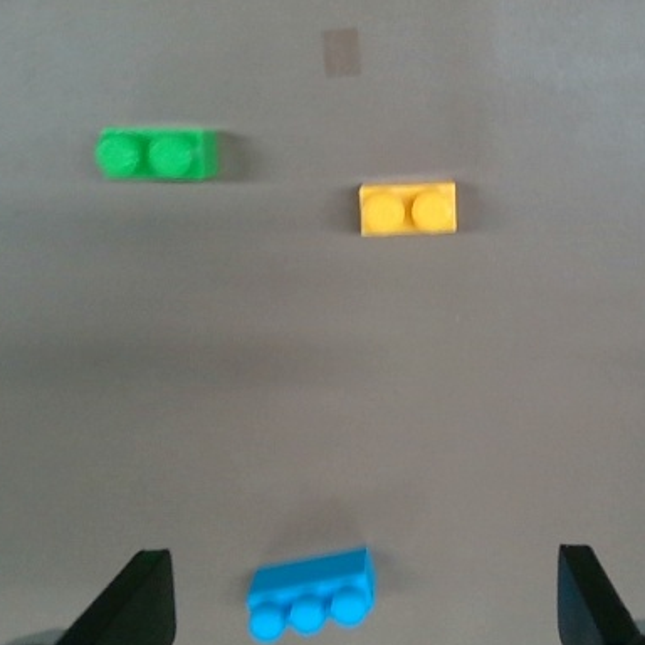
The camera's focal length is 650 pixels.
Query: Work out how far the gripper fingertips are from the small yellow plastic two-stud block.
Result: Looks like 281mm.
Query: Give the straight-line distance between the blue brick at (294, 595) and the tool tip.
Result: The gap is 379mm.
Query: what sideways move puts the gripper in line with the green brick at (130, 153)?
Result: Just about 165mm left.
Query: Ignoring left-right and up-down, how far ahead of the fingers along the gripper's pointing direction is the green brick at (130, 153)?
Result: Close to 253mm.
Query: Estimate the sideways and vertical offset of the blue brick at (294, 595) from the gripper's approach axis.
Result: It's 79mm left and 185mm down.
